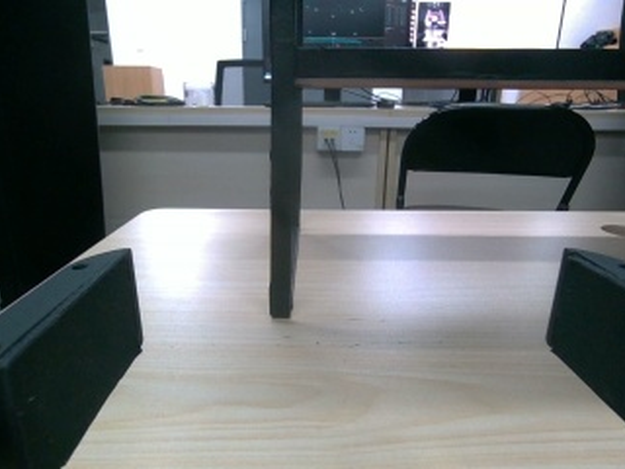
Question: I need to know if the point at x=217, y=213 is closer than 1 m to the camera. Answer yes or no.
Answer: yes

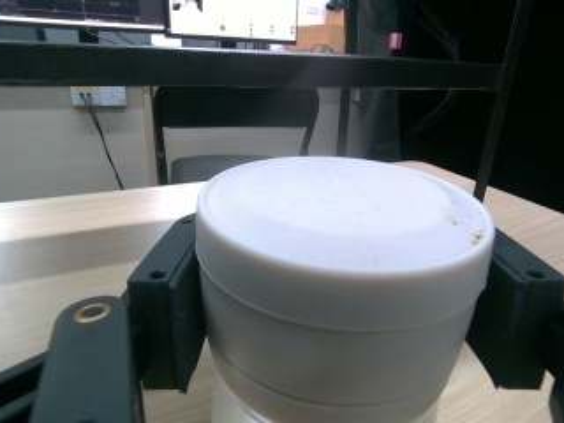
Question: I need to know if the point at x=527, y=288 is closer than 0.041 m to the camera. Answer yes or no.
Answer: no

